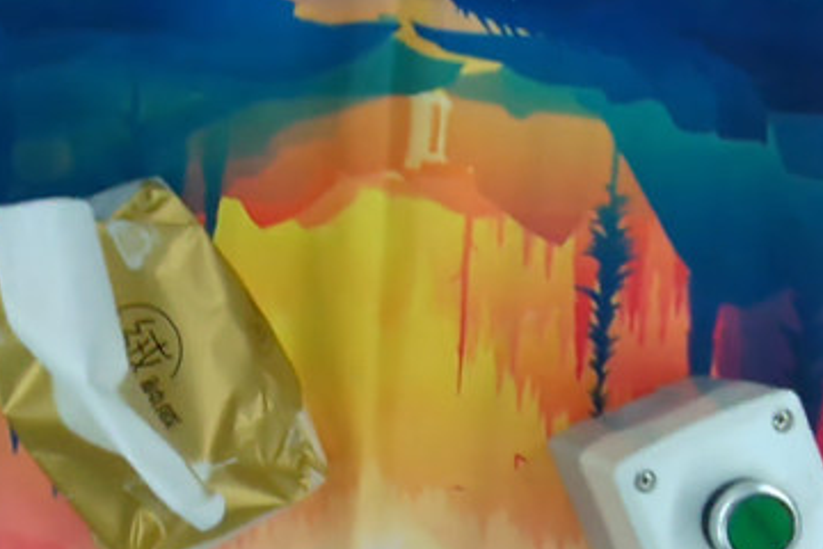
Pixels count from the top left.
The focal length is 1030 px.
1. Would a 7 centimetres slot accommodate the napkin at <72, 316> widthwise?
no
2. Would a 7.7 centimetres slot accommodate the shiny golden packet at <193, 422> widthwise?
no
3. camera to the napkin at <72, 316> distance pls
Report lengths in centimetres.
Approximately 32.6 centimetres.
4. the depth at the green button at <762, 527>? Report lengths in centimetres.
The camera is 34.7 centimetres from the green button at <762, 527>.
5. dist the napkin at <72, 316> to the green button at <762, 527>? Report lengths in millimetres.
238 millimetres or so.
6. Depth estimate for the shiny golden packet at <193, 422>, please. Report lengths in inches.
14.0 inches from the camera.
